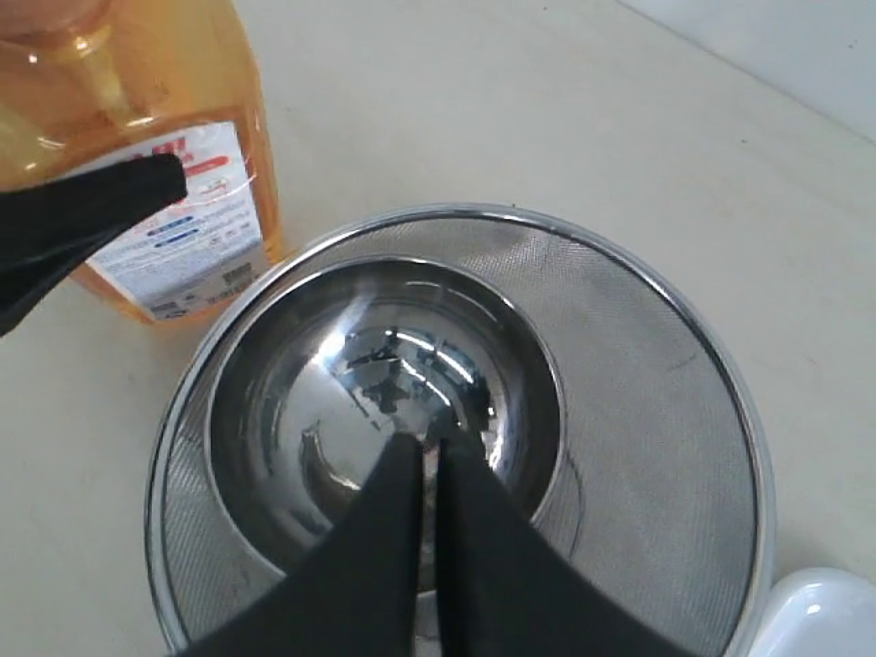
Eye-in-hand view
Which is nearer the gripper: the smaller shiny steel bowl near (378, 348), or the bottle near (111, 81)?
The bottle.
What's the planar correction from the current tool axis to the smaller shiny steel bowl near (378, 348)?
Left 0.023 m, down 0.049 m.
